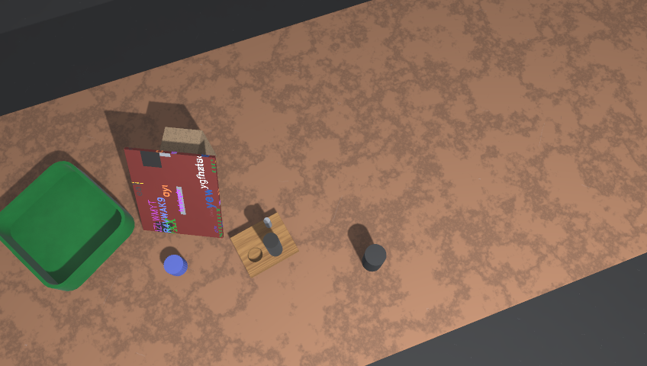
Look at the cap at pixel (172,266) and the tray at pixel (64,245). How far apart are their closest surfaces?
76 millimeters.
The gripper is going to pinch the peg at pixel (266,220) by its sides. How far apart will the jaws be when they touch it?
9 millimeters.
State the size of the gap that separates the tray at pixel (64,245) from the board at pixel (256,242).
150 millimeters.
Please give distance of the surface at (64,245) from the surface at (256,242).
287 millimeters.
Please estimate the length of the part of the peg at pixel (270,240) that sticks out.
62 millimeters.
